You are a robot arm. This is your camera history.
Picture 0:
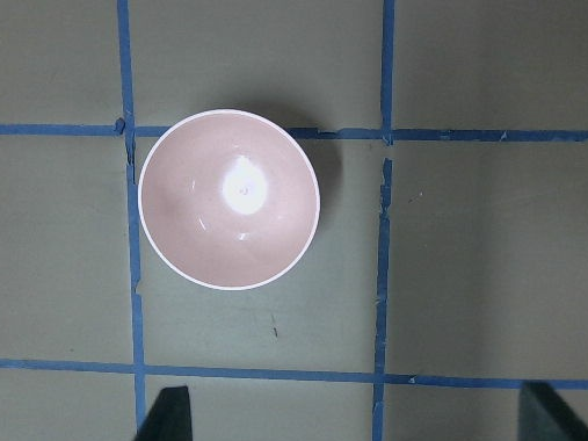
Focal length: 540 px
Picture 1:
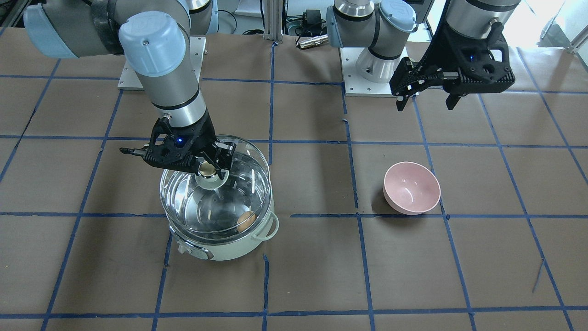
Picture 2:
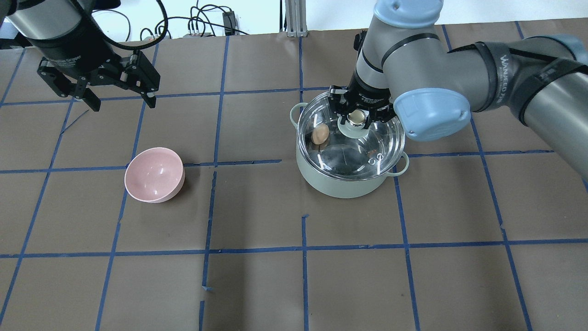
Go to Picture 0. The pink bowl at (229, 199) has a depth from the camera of 502mm.
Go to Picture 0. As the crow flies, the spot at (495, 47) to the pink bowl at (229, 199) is 276mm.
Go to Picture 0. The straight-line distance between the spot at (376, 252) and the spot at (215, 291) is 161mm.
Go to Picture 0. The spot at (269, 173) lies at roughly 491mm from the camera.
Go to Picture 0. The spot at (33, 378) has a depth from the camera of 561mm.
